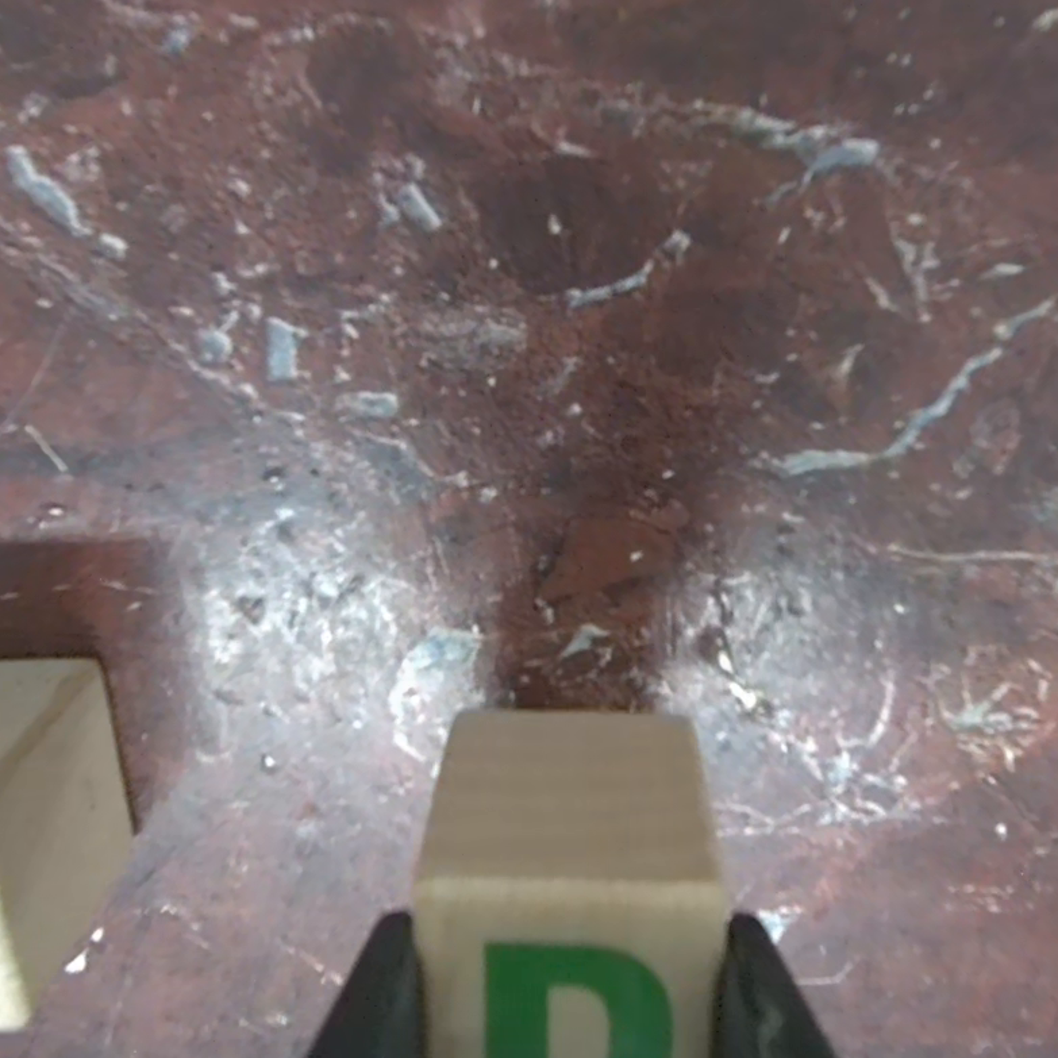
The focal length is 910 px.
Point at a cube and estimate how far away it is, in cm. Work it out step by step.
Pixel: (573, 907)
Opposite edges: (414, 926), (724, 936)
Size in the image = sqrt((724 - 414)^2 + (936 - 926)^2) = 310 px
Physical size: about 2.9 cm
Distance from the camera = focal length * physical size / size in the image = 910 * 2.9 / 310 = 8.5 cm
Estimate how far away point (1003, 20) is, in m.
0.101
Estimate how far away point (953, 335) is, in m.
0.111
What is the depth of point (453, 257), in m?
0.109
